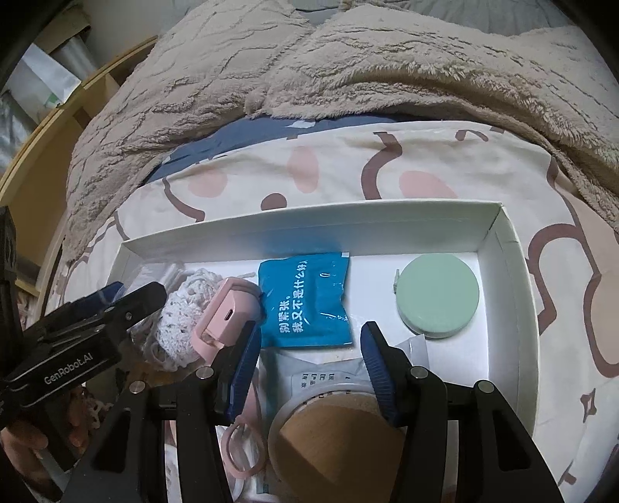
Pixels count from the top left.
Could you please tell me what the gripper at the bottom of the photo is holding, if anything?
It doesn't appear to be holding anything, as its jaws are apart.
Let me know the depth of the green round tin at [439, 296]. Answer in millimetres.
116 millimetres
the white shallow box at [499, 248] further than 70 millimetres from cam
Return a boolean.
true
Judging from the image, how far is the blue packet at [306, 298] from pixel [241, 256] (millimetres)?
69 millimetres
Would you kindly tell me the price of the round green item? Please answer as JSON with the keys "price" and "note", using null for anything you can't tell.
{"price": null, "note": "The price can't be told from the photo."}
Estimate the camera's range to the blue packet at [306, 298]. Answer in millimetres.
134 millimetres
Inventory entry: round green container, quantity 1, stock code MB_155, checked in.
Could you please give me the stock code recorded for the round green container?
MB_155
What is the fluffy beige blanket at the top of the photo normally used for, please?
Keeping warm in bed
